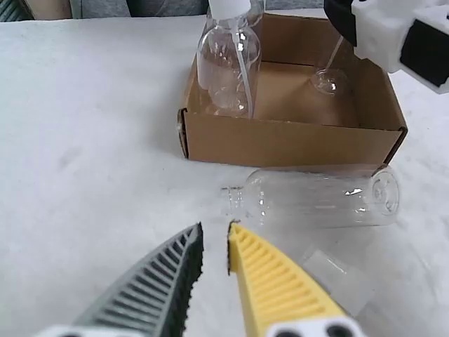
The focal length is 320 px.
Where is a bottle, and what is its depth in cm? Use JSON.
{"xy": [289, 199], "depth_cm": 22.1}
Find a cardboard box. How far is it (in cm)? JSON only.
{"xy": [299, 126], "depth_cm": 20.5}
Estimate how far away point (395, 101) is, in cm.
22.3
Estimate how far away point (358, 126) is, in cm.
27.3
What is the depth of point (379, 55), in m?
0.188
